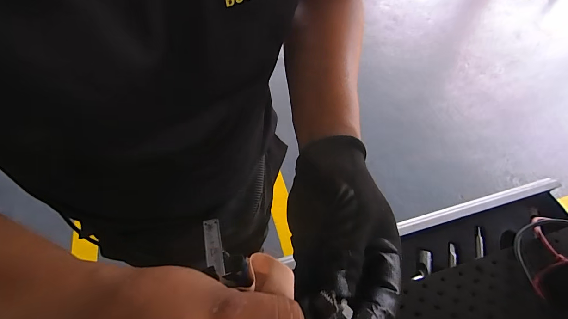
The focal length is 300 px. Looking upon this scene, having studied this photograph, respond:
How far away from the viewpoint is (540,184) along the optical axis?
448 mm

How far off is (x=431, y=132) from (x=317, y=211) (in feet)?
5.527

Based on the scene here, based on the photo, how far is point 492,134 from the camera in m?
1.617

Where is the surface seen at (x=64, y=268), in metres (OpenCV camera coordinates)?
(-0.117, 0.058, 0.158)

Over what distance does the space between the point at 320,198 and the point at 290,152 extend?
0.352 m

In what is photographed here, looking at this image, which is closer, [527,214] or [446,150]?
[527,214]

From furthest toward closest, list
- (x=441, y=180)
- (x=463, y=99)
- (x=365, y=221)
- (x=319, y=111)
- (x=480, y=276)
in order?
1. (x=463, y=99)
2. (x=441, y=180)
3. (x=480, y=276)
4. (x=319, y=111)
5. (x=365, y=221)

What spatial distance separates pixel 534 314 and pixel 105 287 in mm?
377

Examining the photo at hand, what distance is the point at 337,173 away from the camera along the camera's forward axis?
0.761ft

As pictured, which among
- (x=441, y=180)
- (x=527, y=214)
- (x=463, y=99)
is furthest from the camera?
(x=463, y=99)

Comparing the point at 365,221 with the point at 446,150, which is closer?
the point at 365,221

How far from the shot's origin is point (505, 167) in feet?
4.851

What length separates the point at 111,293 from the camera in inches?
5.81

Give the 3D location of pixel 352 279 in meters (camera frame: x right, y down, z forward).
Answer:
(0.044, 0.078, 0.192)

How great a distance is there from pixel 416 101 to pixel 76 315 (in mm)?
1961

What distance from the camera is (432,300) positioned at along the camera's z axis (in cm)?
30.8

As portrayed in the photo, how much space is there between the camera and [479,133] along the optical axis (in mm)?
1648

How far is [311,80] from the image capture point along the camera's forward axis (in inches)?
11.98

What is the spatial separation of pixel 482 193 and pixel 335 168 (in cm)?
144.5

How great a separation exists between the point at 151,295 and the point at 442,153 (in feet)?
5.653

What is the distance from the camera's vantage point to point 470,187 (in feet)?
4.609

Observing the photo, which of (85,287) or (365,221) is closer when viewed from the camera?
(85,287)

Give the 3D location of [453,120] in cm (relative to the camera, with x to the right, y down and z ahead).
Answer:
(96.1, -22.1, 168.1)
